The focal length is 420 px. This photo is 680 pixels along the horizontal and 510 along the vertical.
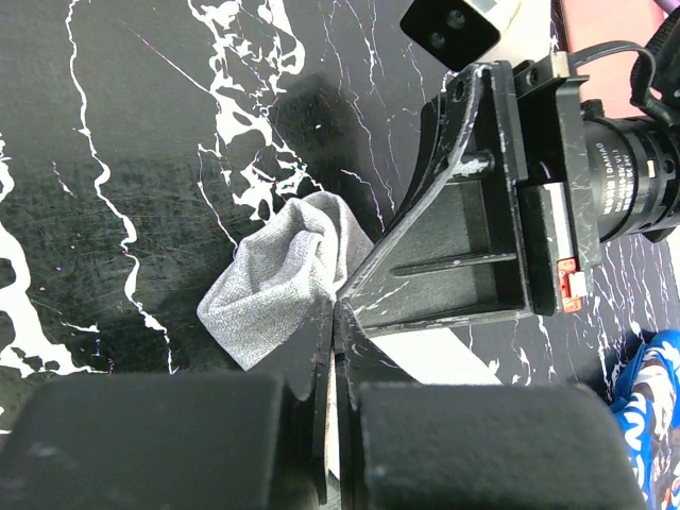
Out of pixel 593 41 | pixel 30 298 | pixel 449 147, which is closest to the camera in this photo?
pixel 30 298

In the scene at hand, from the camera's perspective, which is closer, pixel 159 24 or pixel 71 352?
pixel 71 352

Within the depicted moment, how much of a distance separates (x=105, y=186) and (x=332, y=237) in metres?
0.092

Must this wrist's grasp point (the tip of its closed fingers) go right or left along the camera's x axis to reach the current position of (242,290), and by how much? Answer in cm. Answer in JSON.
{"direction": "left", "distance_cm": 3.9}

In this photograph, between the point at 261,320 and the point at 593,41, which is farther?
the point at 593,41

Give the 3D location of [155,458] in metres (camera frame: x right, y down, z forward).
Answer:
(-0.014, 0.015, 0.030)

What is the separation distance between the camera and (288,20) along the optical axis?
0.213m

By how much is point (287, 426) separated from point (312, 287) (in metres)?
0.126

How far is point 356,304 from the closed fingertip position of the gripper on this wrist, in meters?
0.012

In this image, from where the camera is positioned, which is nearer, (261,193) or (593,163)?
(593,163)

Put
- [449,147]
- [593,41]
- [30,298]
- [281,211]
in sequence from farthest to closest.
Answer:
[593,41], [281,211], [449,147], [30,298]

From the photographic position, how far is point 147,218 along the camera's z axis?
0.529 ft

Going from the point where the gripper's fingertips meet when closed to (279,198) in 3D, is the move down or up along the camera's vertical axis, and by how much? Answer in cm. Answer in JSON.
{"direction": "up", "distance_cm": 4.8}

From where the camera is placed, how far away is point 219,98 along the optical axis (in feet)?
0.607

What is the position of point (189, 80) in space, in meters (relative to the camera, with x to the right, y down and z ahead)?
(-0.065, -0.077, 0.177)

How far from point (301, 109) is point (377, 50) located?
0.078 metres

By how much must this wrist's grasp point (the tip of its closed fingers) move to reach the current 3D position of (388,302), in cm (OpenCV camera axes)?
(2.0, -0.2, 1.2)

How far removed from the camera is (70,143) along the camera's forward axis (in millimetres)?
148

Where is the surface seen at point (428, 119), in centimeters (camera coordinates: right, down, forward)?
(4.1, -6.6, 19.4)

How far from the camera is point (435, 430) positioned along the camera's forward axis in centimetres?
3.2

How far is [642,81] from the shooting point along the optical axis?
17.8 centimetres

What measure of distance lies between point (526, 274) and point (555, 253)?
0.044 feet

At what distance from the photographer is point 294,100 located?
0.210 meters

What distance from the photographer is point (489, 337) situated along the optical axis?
0.290m

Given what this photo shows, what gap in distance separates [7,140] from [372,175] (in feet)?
0.537

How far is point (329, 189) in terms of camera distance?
218 millimetres

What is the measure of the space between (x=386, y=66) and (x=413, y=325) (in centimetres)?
17.3
